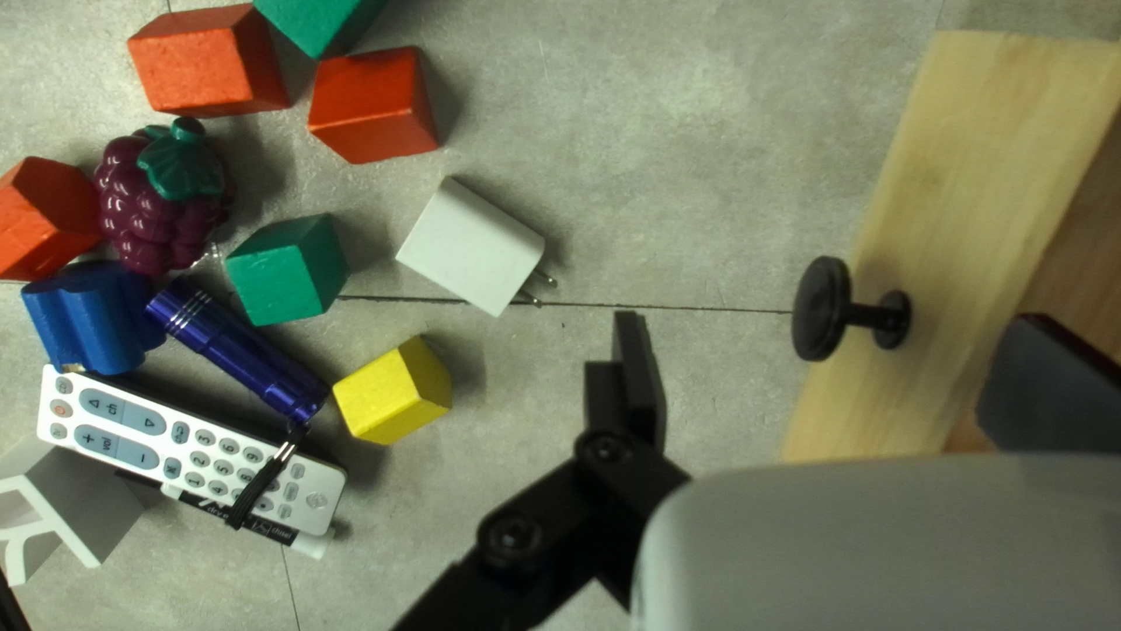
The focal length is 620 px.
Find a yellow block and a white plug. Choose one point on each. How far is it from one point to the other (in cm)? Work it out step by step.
Yellow block: pixel (394, 395), depth ≈ 28.5 cm
White plug: pixel (473, 250), depth ≈ 26.6 cm
Offset in the image plane ≈ 7.4 cm
Depth offset = 28.5 − 26.6 = 1.9 cm
Total distance = √(offset in the image plane² + depth offset²) = √(7.4² + 1.9²) = 7.6 cm
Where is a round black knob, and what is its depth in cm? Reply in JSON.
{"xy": [835, 316], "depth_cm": 17.0}
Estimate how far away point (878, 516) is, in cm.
7.4
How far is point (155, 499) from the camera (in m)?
0.356
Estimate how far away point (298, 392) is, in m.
0.301
